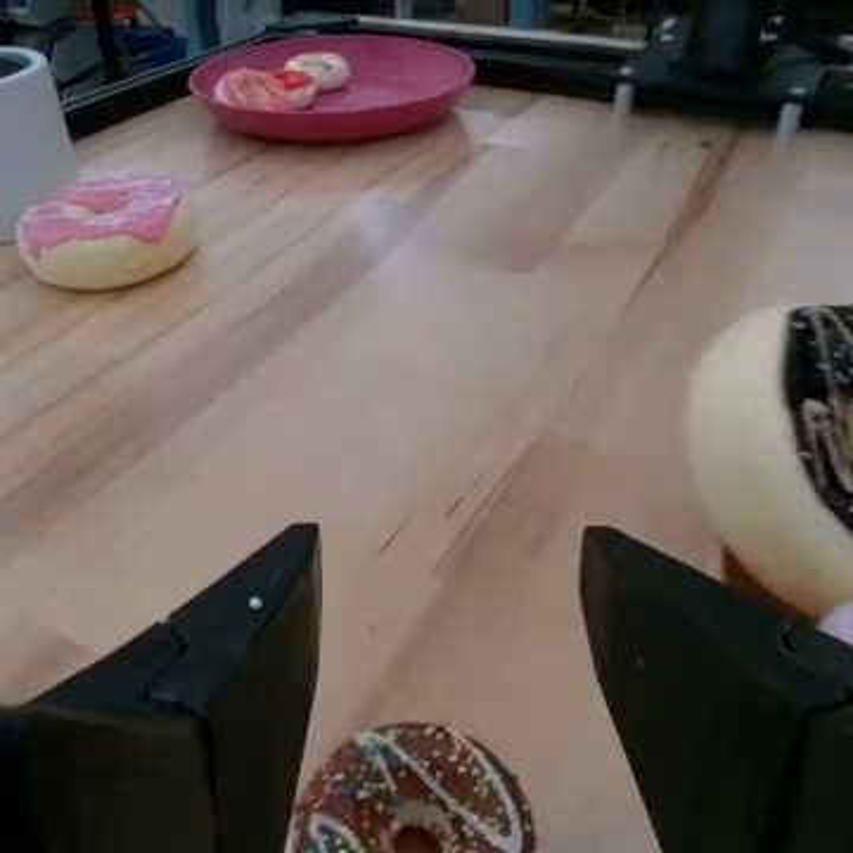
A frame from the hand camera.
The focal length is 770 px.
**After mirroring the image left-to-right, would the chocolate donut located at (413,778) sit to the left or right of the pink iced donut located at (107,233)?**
left

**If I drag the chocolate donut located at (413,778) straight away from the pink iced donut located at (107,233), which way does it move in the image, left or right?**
right

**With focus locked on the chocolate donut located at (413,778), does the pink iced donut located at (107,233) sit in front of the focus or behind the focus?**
behind the focus

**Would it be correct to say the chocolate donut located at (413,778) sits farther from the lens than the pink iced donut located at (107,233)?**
no

